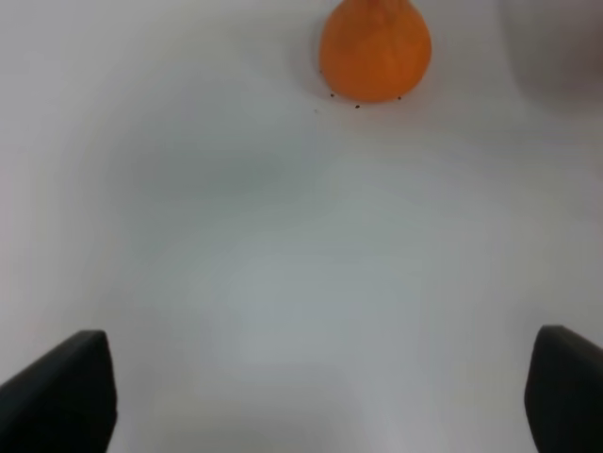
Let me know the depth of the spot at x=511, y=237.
381 mm.

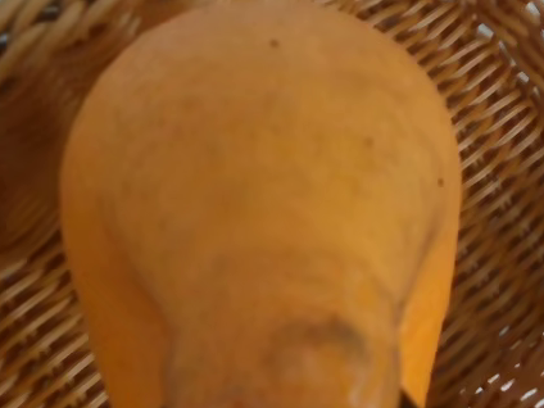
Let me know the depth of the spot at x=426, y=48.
253 mm.

